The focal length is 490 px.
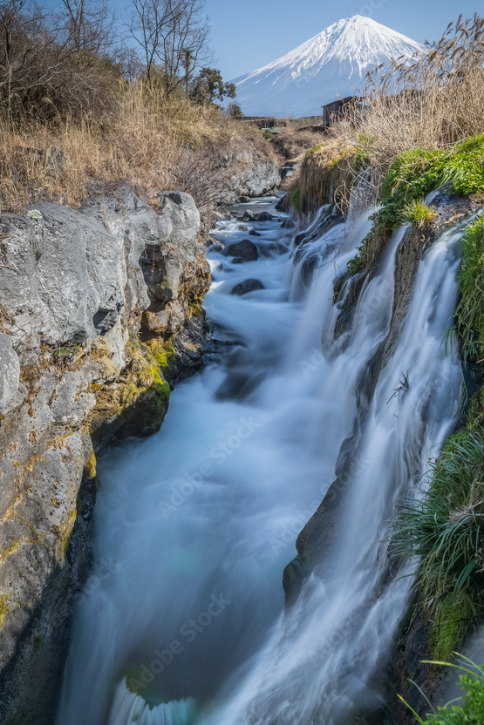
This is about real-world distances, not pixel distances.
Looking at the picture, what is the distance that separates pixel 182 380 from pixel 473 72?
17.9ft

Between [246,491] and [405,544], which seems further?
[246,491]

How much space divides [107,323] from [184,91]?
19.1 m

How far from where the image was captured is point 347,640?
3155mm

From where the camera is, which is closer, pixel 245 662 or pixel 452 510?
pixel 452 510

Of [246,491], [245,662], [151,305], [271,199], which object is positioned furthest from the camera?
[271,199]

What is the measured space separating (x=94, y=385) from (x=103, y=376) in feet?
0.46

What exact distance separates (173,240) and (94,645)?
4912 mm

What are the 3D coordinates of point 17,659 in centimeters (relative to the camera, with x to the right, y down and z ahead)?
(-166, 220, 371)

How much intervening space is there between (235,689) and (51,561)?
1800mm

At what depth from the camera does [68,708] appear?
3.91 m

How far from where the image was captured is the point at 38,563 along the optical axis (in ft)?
13.3

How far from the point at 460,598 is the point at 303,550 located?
79.0 inches

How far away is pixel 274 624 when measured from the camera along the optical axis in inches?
160

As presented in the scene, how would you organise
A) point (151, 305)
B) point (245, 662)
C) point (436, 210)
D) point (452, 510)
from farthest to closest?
point (151, 305) → point (436, 210) → point (245, 662) → point (452, 510)

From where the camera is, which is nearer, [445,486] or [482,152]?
[445,486]

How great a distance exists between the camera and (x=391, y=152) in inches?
270

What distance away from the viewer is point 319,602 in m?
3.68

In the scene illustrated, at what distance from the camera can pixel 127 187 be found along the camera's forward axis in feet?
19.8

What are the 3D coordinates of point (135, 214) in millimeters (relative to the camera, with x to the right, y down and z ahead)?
(-1297, -1804, 6016)

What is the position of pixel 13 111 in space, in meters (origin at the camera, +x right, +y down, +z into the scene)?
(-3.94, -4.34, 8.51)

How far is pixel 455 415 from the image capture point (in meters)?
3.34

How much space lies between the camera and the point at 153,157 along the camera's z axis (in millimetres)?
7451
